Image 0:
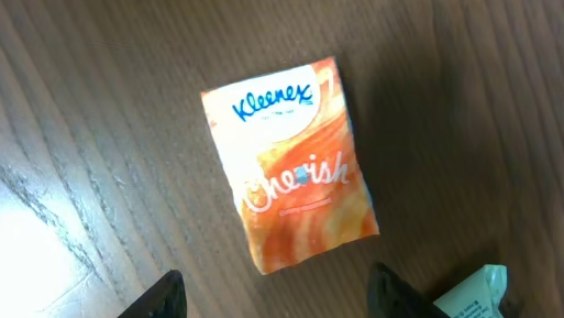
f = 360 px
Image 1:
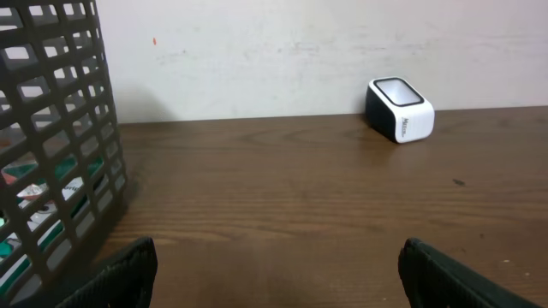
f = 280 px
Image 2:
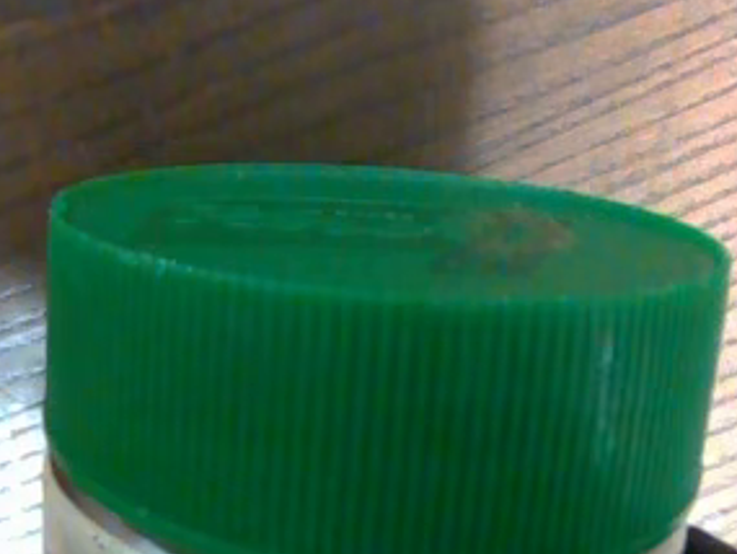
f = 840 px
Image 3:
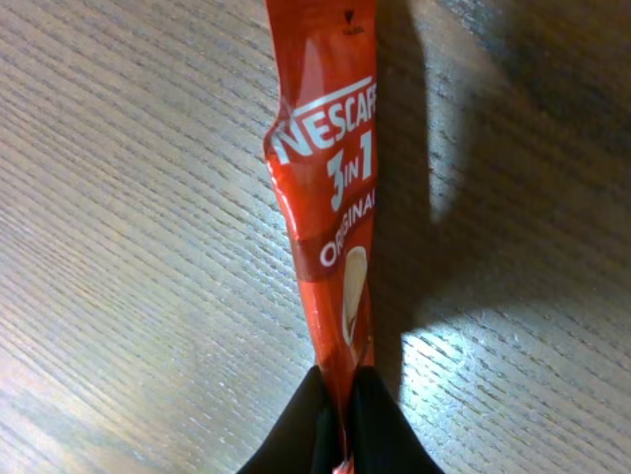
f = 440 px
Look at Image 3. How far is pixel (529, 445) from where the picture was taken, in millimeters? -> Close to 99 millimeters.
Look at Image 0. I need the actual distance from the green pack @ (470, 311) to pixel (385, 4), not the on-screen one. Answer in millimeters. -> 146 millimeters
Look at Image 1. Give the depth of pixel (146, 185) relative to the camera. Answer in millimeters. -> It's 406 millimeters away.
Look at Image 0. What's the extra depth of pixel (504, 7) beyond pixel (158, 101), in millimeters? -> Roughly 36 millimeters.
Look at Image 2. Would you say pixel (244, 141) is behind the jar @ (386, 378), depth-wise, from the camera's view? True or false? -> True
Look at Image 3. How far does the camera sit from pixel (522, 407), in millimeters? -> It's roughly 95 millimeters from the lens.
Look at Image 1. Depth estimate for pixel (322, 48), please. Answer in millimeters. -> Its depth is about 542 millimeters.
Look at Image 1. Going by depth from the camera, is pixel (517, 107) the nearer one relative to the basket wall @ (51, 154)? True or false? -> False
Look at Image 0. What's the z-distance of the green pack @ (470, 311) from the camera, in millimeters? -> That's 163 millimeters.
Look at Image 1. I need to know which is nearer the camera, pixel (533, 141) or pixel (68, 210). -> It looks like pixel (68, 210) is nearer.
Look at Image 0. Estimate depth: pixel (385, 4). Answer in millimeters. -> I'd estimate 169 millimeters.
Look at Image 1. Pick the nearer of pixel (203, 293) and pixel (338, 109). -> pixel (203, 293)
